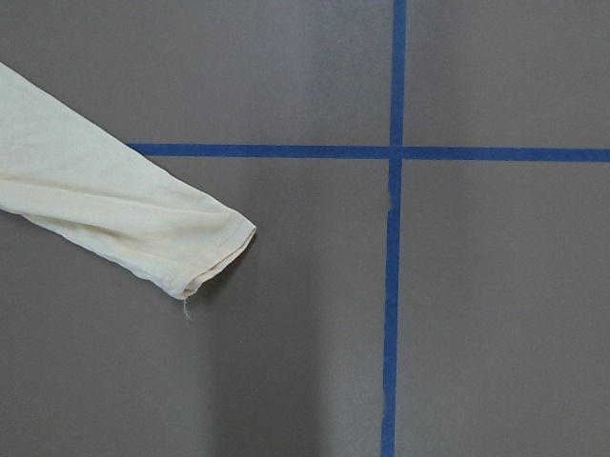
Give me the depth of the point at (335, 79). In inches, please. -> 13.7 in.
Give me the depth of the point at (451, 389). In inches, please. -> 13.0 in.
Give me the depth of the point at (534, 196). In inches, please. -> 13.0 in.
